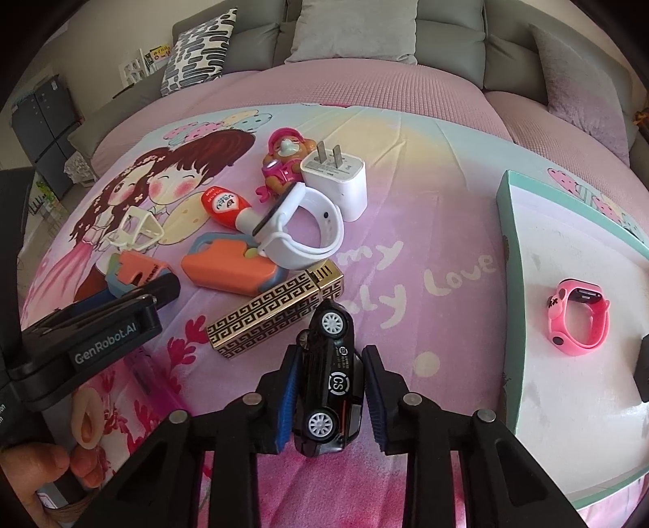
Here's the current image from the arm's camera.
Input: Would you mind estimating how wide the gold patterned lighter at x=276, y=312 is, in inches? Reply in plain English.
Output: The width across the gold patterned lighter at x=276, y=312 works out to 0.9 inches.
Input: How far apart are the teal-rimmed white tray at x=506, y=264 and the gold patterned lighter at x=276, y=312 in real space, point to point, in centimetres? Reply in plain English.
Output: Measured point to point, the teal-rimmed white tray at x=506, y=264 and the gold patterned lighter at x=276, y=312 are 14.7 centimetres apart.
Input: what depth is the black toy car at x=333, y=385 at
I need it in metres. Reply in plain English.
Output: The camera is separated from the black toy car at x=333, y=385 by 0.094 metres.
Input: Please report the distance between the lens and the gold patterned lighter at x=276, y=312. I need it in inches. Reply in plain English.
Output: From the viewpoint of this photo, the gold patterned lighter at x=276, y=312 is 4.9 inches away.
